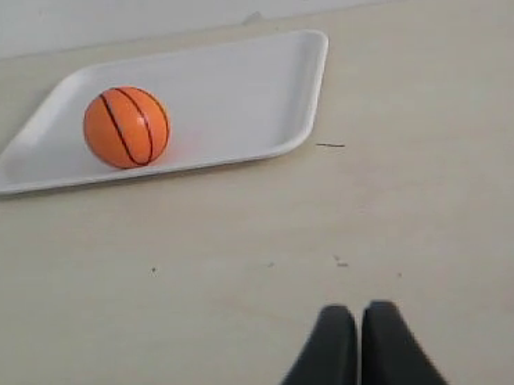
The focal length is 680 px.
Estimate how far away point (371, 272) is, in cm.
37.8
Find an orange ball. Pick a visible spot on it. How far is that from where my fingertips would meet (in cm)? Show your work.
Where the fingertips would meet: at (353, 353), depth ~ 12.0 cm
Orange ball: at (126, 126), depth ~ 47.4 cm
Forward = object depth - fingertip depth = 47.4 - 12.0 = 35.4 cm
Right of the fingertips ~ -15.9 cm
Down from the fingertips ~ -6.3 cm
Distance = sqrt(forward**2 + right**2 + down**2) = sqrt(35.4**2 + (-15.9)**2 + (-6.3)**2) = 39.3 cm
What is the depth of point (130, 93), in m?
0.485
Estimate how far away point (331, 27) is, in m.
0.658
